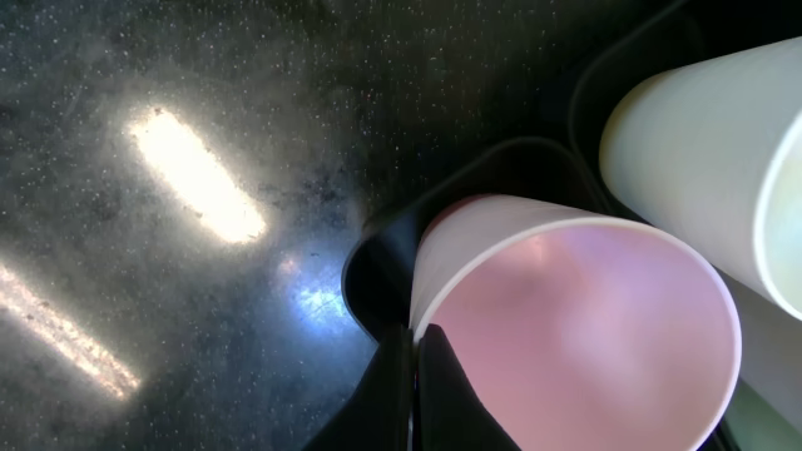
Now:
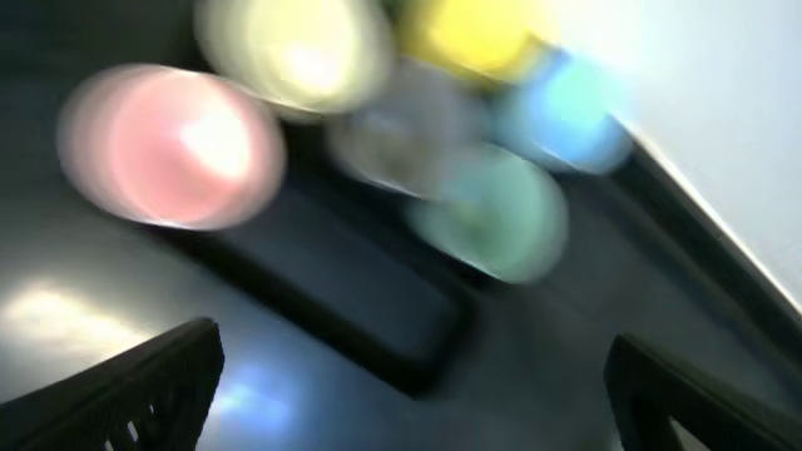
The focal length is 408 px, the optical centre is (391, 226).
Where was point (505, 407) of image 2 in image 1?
out of view
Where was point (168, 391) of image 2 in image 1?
on the gripper
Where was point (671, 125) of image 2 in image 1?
out of view
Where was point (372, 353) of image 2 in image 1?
out of view
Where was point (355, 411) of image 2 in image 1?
out of view
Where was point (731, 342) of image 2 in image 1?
out of view
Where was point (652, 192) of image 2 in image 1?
out of view
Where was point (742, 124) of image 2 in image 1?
out of view
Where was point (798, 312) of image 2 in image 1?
out of view
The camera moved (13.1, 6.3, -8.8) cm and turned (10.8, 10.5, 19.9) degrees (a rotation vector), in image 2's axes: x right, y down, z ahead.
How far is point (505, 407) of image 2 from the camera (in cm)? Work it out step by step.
Match in image 1: out of view, so can't triangulate
Depth by eye ≈ 35.0 cm
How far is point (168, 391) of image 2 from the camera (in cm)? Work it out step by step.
Match in image 1: it moves with the camera, so can't triangulate
Depth by eye ≈ 8.0 cm
